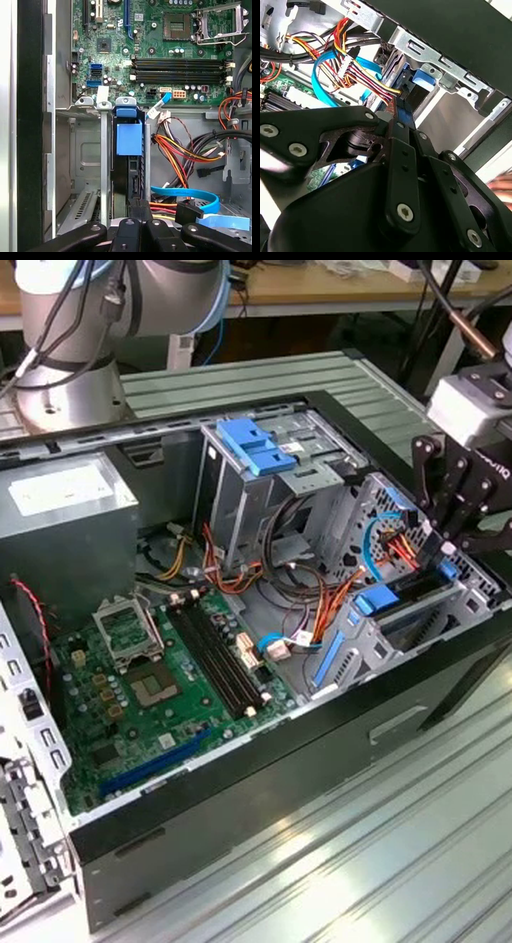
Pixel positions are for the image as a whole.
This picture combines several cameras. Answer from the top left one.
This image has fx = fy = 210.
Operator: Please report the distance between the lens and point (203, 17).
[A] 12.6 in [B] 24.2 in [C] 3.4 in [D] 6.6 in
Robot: A
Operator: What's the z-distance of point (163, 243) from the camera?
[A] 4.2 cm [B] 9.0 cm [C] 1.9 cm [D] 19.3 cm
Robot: B
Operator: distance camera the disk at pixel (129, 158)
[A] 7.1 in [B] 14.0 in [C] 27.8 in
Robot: A
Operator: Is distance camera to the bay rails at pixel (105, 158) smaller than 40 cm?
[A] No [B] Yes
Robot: B
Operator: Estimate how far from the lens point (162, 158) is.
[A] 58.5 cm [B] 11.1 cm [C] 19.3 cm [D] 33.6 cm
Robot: D
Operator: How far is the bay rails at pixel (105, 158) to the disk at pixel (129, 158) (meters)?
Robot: 0.021 m.
